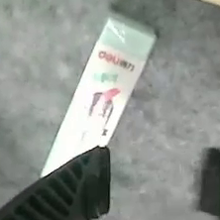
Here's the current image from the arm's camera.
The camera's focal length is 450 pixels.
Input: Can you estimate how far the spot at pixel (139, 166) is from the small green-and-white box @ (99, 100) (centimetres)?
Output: 3 centimeters
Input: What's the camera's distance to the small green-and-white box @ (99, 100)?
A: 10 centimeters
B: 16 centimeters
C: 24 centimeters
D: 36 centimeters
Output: B
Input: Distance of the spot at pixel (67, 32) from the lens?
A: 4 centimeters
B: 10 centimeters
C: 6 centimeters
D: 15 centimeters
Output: D
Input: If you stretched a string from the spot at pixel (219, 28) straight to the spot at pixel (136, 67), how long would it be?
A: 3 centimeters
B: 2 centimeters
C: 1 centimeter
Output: A
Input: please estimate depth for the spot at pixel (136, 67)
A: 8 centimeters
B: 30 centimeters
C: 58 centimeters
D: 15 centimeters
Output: D
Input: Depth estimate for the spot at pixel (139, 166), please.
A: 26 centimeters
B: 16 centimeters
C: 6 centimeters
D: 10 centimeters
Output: B
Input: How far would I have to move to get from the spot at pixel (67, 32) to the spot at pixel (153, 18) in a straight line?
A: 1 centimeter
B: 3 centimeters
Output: B
